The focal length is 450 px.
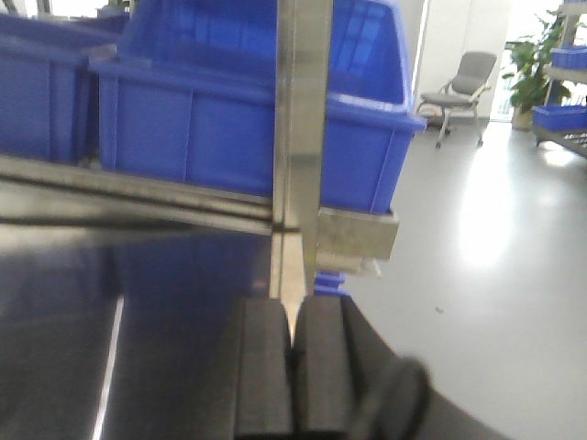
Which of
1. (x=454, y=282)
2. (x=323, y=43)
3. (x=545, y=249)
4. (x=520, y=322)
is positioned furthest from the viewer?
(x=545, y=249)

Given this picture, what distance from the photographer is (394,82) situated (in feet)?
2.373

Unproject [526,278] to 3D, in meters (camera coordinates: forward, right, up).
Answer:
(2.114, 1.078, -0.347)

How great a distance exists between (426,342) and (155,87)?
1391 mm

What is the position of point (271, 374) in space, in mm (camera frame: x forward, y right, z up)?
(90, -4, -34)

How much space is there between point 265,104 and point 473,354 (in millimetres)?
1352

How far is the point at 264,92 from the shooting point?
0.606m

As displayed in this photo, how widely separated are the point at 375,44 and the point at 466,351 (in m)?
1.187

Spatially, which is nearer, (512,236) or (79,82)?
(79,82)

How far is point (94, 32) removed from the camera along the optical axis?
2.880ft

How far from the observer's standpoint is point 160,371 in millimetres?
366

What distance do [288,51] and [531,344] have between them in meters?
1.580

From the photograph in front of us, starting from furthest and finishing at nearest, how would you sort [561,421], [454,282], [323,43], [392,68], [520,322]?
1. [454,282]
2. [520,322]
3. [561,421]
4. [392,68]
5. [323,43]

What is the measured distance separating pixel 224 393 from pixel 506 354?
1.763 m

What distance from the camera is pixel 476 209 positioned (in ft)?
9.612

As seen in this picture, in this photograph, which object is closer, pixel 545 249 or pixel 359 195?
pixel 359 195

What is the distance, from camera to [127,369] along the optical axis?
1.202ft

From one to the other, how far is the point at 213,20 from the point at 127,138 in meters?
0.361

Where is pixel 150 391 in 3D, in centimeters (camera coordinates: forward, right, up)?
(34.6, -10.8, -14.3)

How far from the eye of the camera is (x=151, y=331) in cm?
41.1

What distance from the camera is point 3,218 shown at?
605 millimetres

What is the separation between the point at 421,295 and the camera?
1.936m

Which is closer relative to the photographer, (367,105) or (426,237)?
(367,105)
